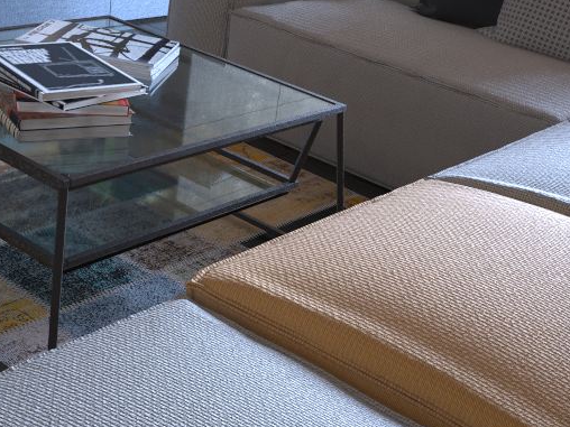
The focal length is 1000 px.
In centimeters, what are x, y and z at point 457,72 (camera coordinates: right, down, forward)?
(46, -38, 266)

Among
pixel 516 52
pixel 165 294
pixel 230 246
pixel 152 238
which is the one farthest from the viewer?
pixel 516 52

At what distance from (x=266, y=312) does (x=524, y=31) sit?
1.79 meters

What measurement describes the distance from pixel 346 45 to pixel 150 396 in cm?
183

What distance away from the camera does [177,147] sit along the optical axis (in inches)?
69.6

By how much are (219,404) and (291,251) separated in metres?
0.44

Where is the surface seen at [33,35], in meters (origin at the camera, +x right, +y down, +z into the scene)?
(-0.55, -0.39, 2.17)

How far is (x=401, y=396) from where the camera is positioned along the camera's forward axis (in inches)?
50.0

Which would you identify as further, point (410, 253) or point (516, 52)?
point (516, 52)

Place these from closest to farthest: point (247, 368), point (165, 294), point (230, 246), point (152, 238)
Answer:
point (247, 368) < point (152, 238) < point (165, 294) < point (230, 246)

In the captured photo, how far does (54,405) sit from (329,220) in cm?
71

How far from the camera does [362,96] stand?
2.77m

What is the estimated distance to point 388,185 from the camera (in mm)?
2808

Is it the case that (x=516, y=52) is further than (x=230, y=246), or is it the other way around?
(x=516, y=52)

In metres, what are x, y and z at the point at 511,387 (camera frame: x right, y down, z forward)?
(0.28, 0.22, 1.24)

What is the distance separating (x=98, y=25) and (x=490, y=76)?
1.03m

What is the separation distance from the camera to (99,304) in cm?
202

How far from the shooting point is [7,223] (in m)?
1.88

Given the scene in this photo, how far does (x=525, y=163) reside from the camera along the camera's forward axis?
2.01 meters

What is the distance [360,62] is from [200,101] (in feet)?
2.80

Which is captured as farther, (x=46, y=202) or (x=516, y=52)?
(x=516, y=52)

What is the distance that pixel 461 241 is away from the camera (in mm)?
1572

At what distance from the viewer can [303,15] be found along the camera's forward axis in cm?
300
